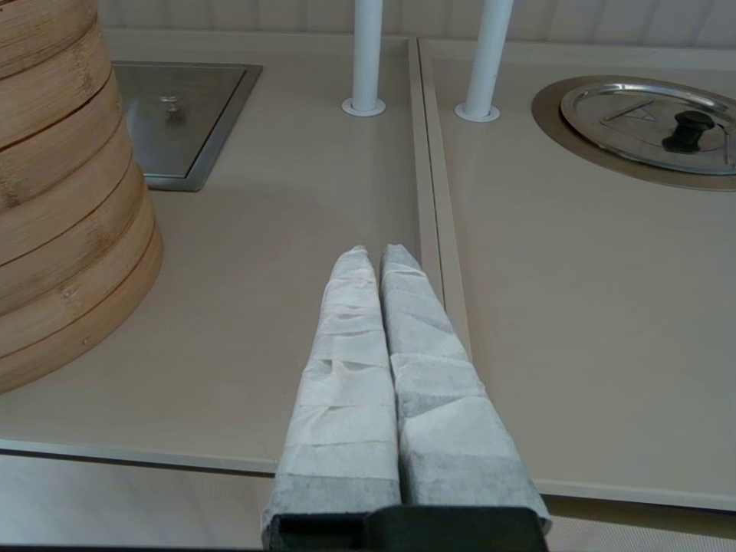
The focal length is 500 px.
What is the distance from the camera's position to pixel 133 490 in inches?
12.66

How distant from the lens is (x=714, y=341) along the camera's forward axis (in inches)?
15.37

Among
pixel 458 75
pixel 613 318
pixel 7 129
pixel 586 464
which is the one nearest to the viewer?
pixel 7 129

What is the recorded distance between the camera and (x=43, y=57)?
243mm

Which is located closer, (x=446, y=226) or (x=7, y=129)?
(x=7, y=129)

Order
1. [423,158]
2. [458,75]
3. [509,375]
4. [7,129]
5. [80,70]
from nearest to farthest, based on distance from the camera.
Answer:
[7,129] → [80,70] → [509,375] → [423,158] → [458,75]

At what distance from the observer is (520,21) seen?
788 mm

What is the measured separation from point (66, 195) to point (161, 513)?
9.04 inches

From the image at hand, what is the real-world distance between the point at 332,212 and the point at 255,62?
37.5cm

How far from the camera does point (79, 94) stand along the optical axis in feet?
0.888

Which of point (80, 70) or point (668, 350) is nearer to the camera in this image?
point (80, 70)

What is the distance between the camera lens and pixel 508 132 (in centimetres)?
61.4

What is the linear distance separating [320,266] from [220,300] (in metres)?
0.089

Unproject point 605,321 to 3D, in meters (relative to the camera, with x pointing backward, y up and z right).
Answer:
(-0.398, -0.036, 0.185)

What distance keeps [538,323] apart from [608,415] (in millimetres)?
83

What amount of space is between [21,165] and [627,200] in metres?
0.525

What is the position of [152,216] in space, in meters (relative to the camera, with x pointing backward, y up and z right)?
(-0.400, 0.050, -0.180)

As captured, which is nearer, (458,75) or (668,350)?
(668,350)

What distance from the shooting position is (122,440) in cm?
29.4

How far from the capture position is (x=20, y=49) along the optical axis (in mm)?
232

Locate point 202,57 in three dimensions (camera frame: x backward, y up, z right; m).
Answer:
(-0.722, 0.329, -0.250)

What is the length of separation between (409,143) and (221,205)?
23.4 cm

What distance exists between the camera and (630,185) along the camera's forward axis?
54.2 centimetres
